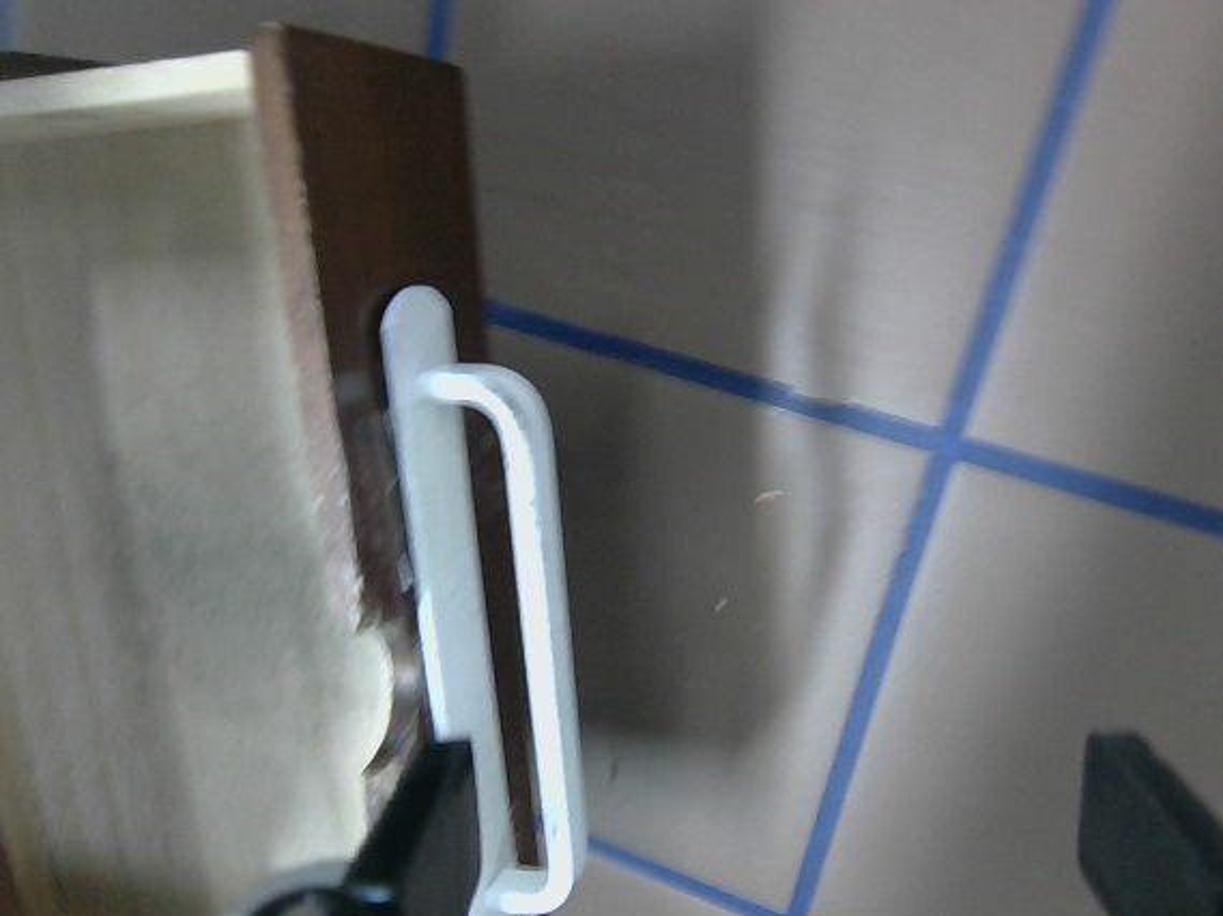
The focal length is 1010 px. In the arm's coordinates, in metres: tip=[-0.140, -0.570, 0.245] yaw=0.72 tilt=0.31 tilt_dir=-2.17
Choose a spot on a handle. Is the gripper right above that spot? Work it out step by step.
Handle: at (426, 385)
Going straight down, the gripper lands at: (934, 446)
Offset right in the picture ≈ -0.113 m
Offset up in the picture ≈ 0.042 m
Picture right, in the arm's axes = (cos(yaw), sin(yaw)) = (cos(0.72), sin(0.72)) = (0.752, 0.659)
Picture up, in the arm's axes = (-sin(yaw), cos(yaw)) = (-0.659, 0.752)
Move = offset right × picture right + offset up × picture up = -0.113 × (0.752, 0.659) + 0.042 × (-0.659, 0.752) = (-0.113, -0.043) m
New position = tip + move = (-0.140, -0.570) + (-0.113, -0.043) = (-0.253, -0.613) m
Length of the move = √((-0.113)² + (-0.043)²) = 0.121 m
Lined up (within 0.02 m)? 0.121 ≥ 0.02, so no
